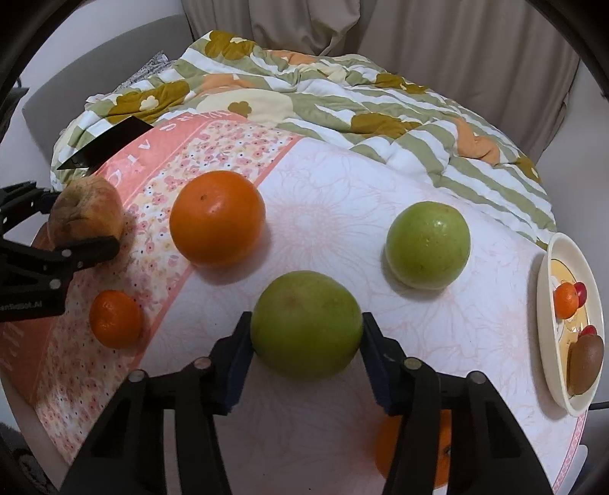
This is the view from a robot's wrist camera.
The spot at (379, 360) appears at a camera distance of 0.08 m.
The camera sees the green fruit at (306, 324) at a depth of 0.09 m.
The small mandarin at (115, 320) has a depth from the camera of 0.10 m.
The spot at (155, 362) sits 0.11 m from the camera.
Between the spot at (292, 226) and the spot at (347, 447), the one closer to the camera is the spot at (347, 447).
The Euclidean distance from the spot at (267, 308) to the green fruit at (306, 324) measures 0.02 m.
From where the picture was taken, the spot at (493, 257) is about 0.16 m away.
As the crow flies, the spot at (155, 362) to the small mandarin at (115, 320) is 0.04 m.
